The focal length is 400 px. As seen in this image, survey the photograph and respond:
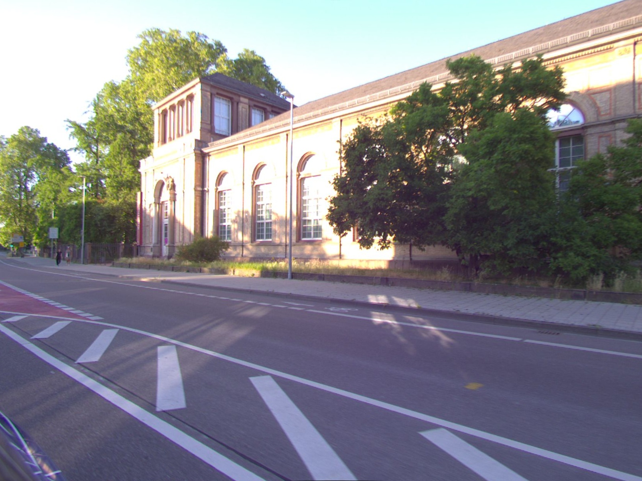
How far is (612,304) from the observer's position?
33.8 ft

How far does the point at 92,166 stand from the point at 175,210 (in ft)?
88.2

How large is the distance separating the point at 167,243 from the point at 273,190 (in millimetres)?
13890

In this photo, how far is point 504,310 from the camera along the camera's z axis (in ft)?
31.6

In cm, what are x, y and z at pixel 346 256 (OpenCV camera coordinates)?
(154, 93, 2433)

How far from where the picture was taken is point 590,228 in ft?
36.5

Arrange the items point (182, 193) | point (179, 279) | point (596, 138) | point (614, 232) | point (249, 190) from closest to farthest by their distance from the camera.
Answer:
point (614, 232)
point (596, 138)
point (179, 279)
point (249, 190)
point (182, 193)

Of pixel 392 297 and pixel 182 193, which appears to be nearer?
pixel 392 297

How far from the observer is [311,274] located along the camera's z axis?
60.0ft

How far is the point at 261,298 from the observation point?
46.0ft

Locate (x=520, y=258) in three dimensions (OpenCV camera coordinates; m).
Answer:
(6.54, 0.57, 12.83)

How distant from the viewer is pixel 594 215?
38.7 feet

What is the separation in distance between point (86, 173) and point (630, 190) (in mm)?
50567

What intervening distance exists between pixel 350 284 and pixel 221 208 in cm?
2065

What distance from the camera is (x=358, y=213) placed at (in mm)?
14125

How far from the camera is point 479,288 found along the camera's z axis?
1308 centimetres

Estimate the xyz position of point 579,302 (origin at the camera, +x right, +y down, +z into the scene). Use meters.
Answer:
(7.02, 1.64, 10.58)

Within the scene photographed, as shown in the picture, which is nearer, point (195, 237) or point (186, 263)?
point (186, 263)

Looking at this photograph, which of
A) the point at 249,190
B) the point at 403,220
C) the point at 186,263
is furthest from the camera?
the point at 249,190

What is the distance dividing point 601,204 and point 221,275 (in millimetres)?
17904

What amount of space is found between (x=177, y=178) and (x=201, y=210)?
4614 mm

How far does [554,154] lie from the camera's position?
10728 millimetres

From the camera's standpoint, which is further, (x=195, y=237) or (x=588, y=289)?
(x=195, y=237)
